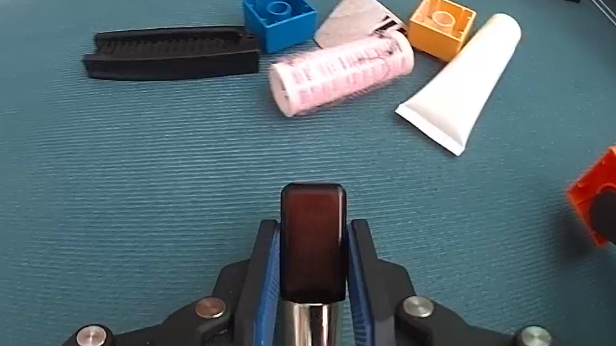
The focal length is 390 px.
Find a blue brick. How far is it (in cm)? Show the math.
Pixel: (278, 16)
Endpoints: (248, 29), (311, 6)
Span in the image = sqrt((311 - 248)^2 + (29 - 6)^2) = 67 px
Actual span ≈ 3.8 cm
Depth = focal length * actual span / span in the image = 390 * 3.8 / 67 = 22.1 cm
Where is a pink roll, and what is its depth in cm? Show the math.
Pixel: (313, 79)
Endpoints: (334, 46), (350, 96)
Span in the image = sqrt((350 - 334)^2 + (96 - 46)^2) = 52 px
Actual span ≈ 2.5 cm
Depth = focal length * actual span / span in the image = 390 * 2.5 / 52 = 18.8 cm
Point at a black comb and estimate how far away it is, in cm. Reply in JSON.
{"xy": [175, 53], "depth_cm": 19.7}
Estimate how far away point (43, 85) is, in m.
0.199
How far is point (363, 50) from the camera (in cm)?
18.7
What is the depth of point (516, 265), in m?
0.143
